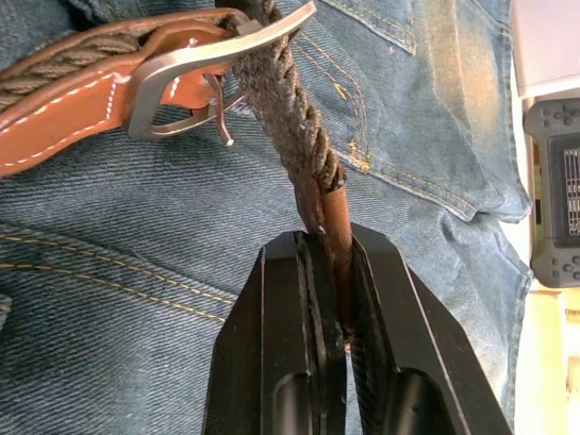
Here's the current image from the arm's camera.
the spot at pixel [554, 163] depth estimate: 47.4 centimeters
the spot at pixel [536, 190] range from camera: 48.3 centimeters
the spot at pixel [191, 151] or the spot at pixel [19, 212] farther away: The spot at pixel [191, 151]
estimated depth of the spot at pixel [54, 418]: 10.3 centimeters
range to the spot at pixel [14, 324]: 9.8 centimeters
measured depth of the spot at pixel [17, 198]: 9.8 centimeters
